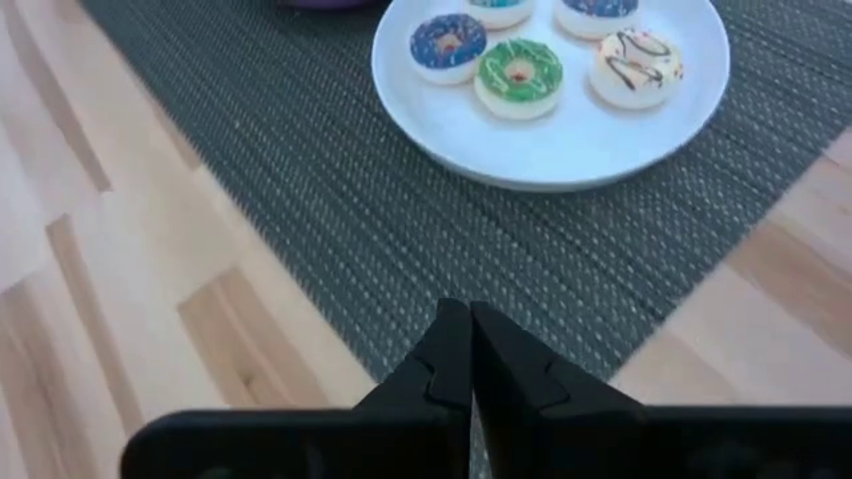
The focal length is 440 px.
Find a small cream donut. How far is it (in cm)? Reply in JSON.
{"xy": [637, 68], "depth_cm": 23.1}
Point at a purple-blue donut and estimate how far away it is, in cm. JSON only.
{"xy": [447, 39], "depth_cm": 25.9}
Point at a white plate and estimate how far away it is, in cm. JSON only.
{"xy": [578, 148], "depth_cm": 23.6}
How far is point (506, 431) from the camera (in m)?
0.073
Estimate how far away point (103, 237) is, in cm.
25.0
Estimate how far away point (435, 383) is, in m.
0.065
